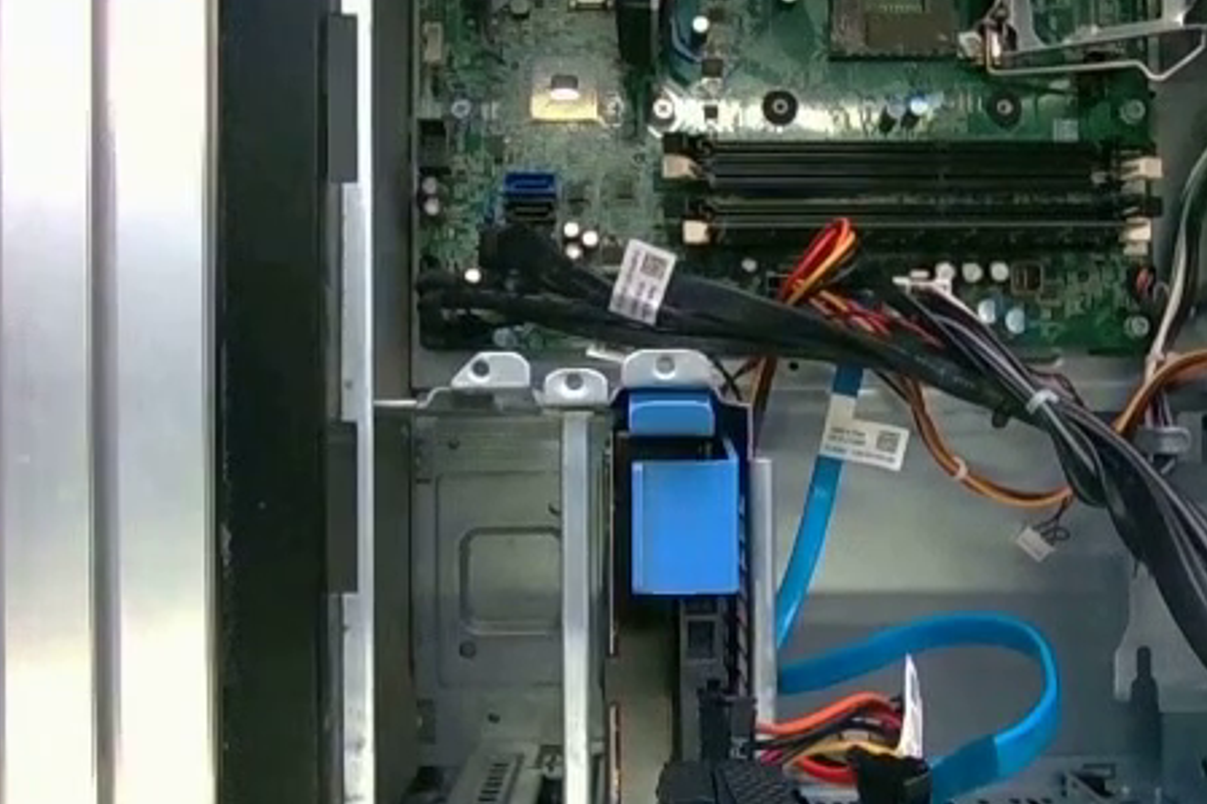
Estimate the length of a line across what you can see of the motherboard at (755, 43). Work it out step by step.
Actual size ≈ 23.7 cm
Opposite edges: (416, 39), (1145, 48)
Size in the image = sqrt((1145 - 416)^2 + (48 - 39)^2) = 729 px
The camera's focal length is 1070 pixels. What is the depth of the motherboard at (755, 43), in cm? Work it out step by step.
Distance = focal length * actual size / size in the image = 1070 * 23.7 / 729 = 34.8 cm
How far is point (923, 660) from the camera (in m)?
0.368
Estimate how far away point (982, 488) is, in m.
0.347
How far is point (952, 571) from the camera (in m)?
0.368
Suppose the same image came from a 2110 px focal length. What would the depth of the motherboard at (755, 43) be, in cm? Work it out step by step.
Distance = focal length * actual size / size in the image = 2110 * 23.7 / 729 = 68.6 cm
